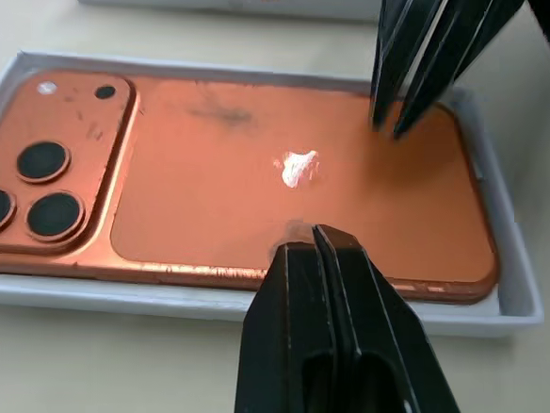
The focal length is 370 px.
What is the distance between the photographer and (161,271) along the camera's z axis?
0.105 metres

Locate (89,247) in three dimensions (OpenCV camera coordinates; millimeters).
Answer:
(-55, 12, 110)

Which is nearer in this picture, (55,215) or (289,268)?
(289,268)

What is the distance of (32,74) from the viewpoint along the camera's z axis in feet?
0.486

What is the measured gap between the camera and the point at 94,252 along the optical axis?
0.109 m

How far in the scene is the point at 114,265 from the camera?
106 millimetres

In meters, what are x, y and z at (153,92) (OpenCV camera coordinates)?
(-0.047, -0.045, 0.145)

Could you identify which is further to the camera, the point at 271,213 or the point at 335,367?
the point at 271,213

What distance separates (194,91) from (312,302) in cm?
10.9

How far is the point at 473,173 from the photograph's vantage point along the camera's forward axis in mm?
134

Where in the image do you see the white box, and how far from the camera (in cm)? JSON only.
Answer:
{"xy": [218, 303], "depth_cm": 10.1}

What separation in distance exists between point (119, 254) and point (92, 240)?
0.010 metres

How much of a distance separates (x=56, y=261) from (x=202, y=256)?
0.044 m

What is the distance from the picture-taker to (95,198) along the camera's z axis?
0.384 feet

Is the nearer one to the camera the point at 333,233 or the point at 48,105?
the point at 333,233

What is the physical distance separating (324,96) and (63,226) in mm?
103

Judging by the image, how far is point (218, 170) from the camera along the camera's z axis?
12.4cm

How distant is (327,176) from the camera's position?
0.125m
